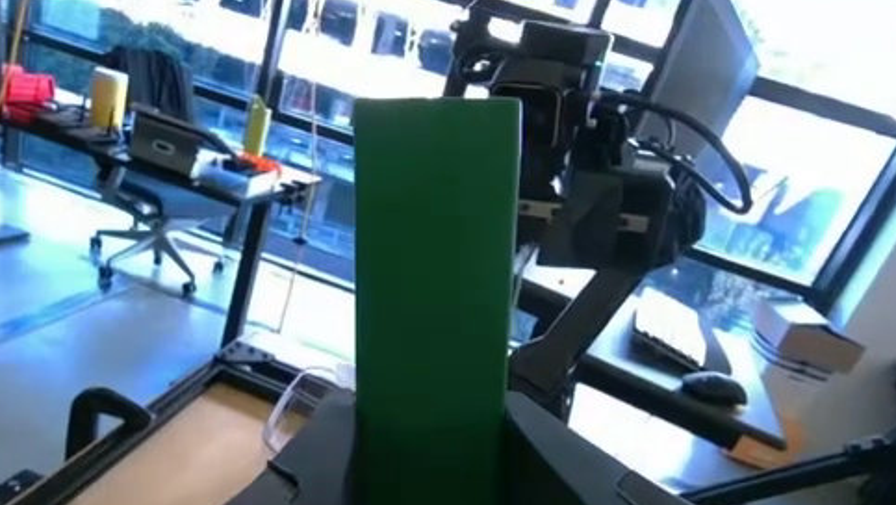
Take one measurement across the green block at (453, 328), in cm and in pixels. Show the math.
Physical span ≈ 2.3 cm
Opposite edges: (357, 328), (509, 328)
Span in pixels = 509 − 357 = 152 px
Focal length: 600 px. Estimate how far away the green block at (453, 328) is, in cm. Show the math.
Depth = focal length × physical span / span in pixels = 600 × 2.3 / 152 = 9.1 cm
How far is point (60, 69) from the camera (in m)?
3.61
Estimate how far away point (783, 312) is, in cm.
300.8
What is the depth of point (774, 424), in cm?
100.5
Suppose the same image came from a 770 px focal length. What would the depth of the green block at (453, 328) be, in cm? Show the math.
Depth = focal length × physical span / span in pixels = 770 × 2.3 / 152 = 11.7 cm
